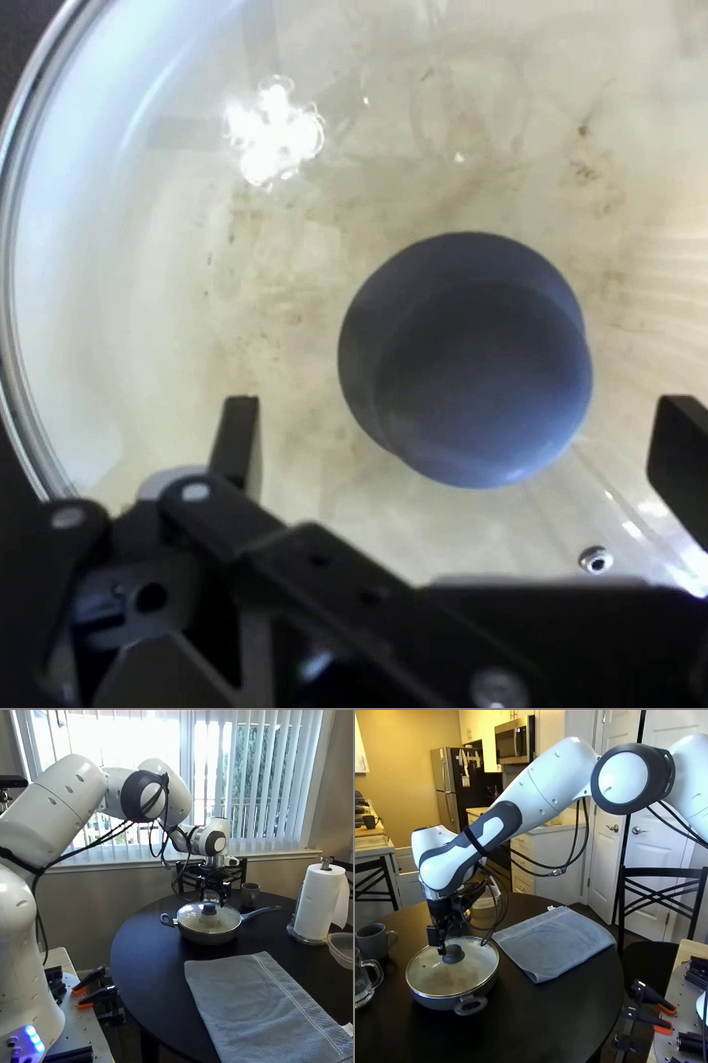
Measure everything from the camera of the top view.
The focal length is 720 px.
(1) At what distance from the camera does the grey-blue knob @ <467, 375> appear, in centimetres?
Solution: 16.8 cm
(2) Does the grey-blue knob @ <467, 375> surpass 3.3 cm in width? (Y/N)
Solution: Y
